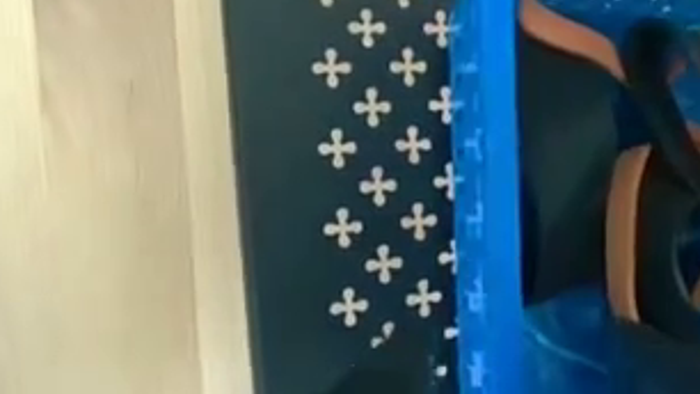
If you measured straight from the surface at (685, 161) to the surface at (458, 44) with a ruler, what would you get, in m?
I'd say 0.049 metres.

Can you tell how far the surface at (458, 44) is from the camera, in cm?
Roughly 13.9 centimetres.

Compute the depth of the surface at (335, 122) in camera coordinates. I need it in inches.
Maybe 5.9 inches.

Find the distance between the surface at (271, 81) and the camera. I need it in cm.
Roughly 14.9 centimetres.

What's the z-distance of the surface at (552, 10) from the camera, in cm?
The camera is 13.8 centimetres from the surface at (552, 10).

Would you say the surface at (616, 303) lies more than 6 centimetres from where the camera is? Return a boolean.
true

